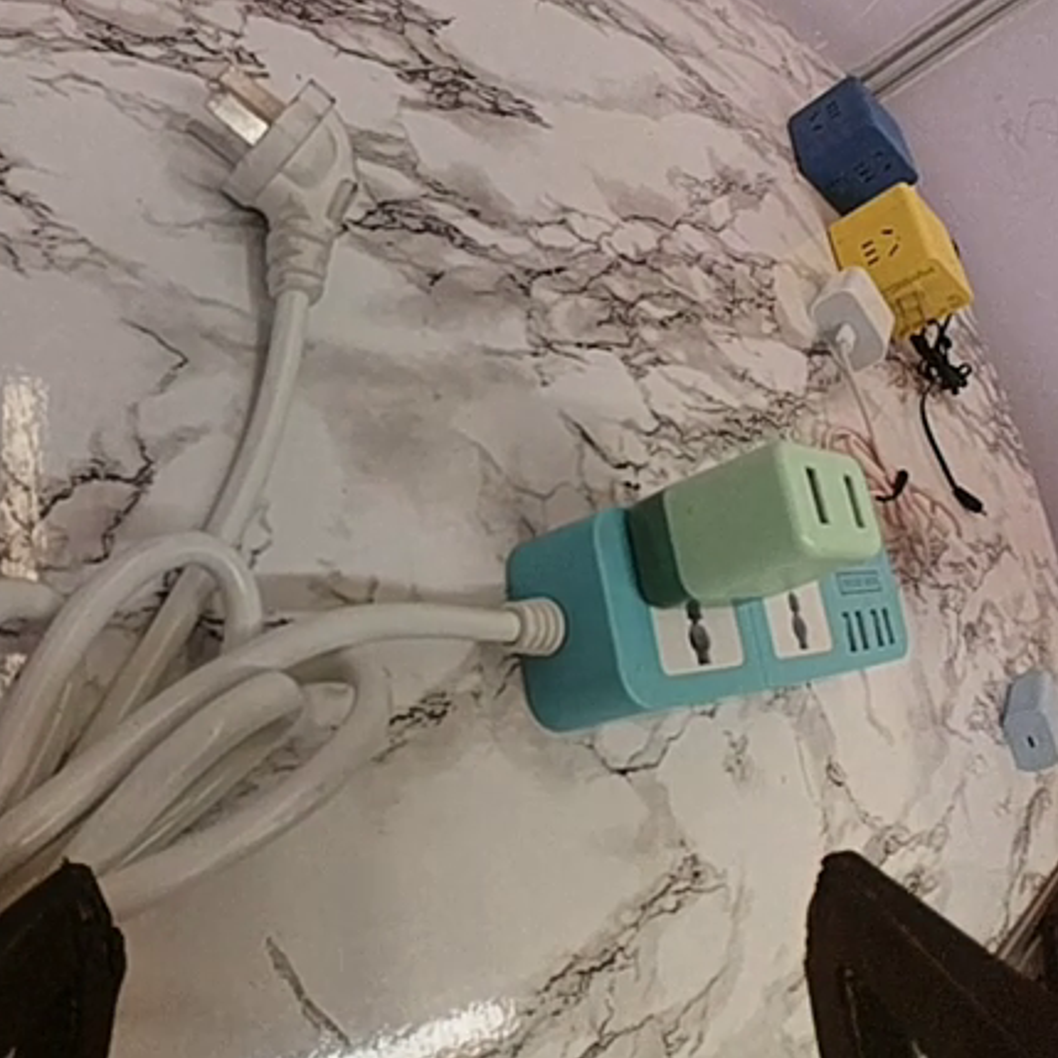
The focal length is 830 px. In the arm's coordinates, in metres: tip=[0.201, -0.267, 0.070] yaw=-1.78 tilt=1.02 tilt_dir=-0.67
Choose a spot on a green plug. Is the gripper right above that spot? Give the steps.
Green plug: at (773, 519)
Going straight down, the gripper lands at: (255, 890)
Gap right in the picture ≈ 0.075 m
Gap up in the picture ≈ 0.069 m
Picture right, in the arm's axes = (cos(yaw), sin(yaw)) = (cos(-1.78), sin(-1.78)) = (-0.208, -0.978)
Picture up, in the arm's axes = (-sin(yaw), cos(yaw)) = (0.978, -0.208)
Move = gap right · picture right + gap up · picture up = 0.075 · (-0.208, -0.978) + 0.069 · (0.978, -0.208) = (0.052, -0.088) m
Goal = tip + move = (0.201, -0.267) + (0.052, -0.088) = (0.253, -0.355) m
Distance to move = √(0.052² + (-0.088)²) = 0.102 m
Lined up (within 0.02 m)? 0.102 ≥ 0.02, so no
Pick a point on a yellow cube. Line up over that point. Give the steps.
Yellow cube: at (893, 235)
Going straight down, the gripper lands at: (255, 890)
Gap right in the picture ≈ 0.321 m
Gap up in the picture ≈ 0.305 m
Picture right, in the arm's axes = (cos(yaw), sin(yaw)) = (cos(-1.78), sin(-1.78)) = (-0.208, -0.978)
Picture up, in the arm's axes = (-sin(yaw), cos(yaw)) = (0.978, -0.208)
Move = gap right · picture right + gap up · picture up = 0.321 · (-0.208, -0.978) + 0.305 · (0.978, -0.208) = (0.232, -0.377) m
Goal = tip + move = (0.201, -0.267) + (0.232, -0.377) = (0.433, -0.644) m
Distance to move = √(0.232² + (-0.377)²) = 0.443 m
Lined up before moving (within 0.02 m)? 0.443 ≥ 0.02, so no
